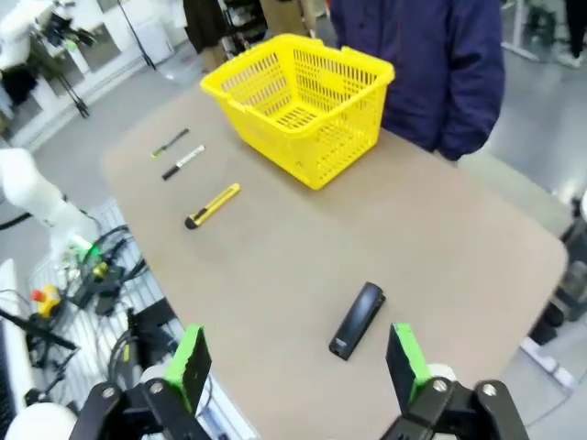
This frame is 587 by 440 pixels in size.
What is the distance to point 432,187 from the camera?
1.999 feet

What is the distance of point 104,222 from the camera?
38.68 inches

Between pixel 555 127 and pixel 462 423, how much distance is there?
2.616m

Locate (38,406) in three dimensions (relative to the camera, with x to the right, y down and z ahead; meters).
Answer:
(-0.631, 0.441, 0.560)

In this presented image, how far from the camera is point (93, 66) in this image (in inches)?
127.13

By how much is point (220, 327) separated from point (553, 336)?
54.95 inches

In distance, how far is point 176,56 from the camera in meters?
3.436

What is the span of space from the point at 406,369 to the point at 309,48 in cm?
73.5

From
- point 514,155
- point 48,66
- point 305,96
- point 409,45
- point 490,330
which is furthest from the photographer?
point 48,66

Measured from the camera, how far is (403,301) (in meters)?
0.503

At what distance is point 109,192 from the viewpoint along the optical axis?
2.320 m

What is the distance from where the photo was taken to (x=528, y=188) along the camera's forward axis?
1581 mm

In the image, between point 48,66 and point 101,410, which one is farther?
point 48,66

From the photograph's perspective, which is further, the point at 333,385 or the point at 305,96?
the point at 305,96

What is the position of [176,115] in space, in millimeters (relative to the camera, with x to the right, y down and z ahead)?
(-376, -364, 982)

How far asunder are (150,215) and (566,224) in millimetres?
1972

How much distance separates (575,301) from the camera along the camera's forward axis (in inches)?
42.08

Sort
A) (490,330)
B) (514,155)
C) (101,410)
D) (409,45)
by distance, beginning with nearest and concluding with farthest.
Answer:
(101,410)
(490,330)
(409,45)
(514,155)

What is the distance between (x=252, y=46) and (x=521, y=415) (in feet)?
11.313

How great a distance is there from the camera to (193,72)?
3.095 metres

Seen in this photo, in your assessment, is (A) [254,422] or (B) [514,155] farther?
(B) [514,155]

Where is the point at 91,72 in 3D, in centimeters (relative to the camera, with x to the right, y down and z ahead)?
(-250.4, -192.7, 326.3)

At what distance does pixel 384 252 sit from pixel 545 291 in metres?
0.300
